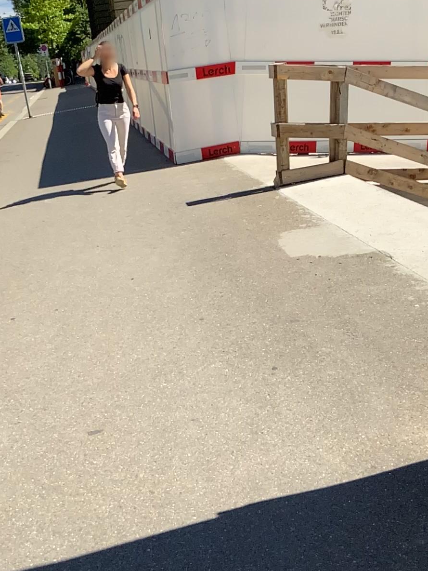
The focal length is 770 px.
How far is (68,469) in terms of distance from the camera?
270cm

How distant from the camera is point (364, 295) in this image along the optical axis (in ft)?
13.1

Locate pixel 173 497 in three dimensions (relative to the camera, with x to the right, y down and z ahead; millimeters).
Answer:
(-130, 675, 2456)

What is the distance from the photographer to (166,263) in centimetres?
493

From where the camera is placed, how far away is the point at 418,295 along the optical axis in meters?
3.91

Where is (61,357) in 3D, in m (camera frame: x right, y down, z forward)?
(-0.73, 0.34, 3.66)

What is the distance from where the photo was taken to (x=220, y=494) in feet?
8.04

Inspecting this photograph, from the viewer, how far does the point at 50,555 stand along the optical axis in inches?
88.2

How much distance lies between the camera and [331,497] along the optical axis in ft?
7.76

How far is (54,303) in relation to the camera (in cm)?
441

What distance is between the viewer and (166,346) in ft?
12.0

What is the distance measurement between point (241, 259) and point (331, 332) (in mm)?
1343

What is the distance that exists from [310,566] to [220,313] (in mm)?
2011

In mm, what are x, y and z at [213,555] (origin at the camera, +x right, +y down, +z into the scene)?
(-4, 753, 2163)

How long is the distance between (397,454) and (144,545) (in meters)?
0.89
